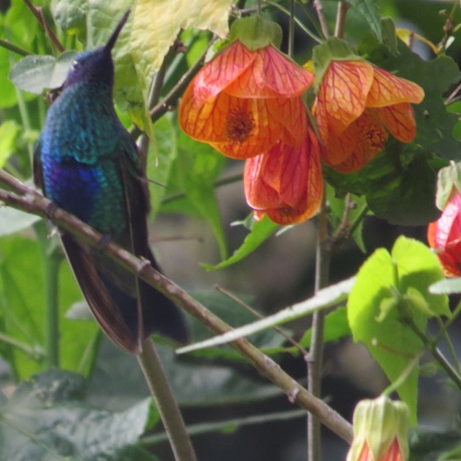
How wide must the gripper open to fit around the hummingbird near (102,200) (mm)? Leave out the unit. 37
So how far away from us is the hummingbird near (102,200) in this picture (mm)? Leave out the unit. 745
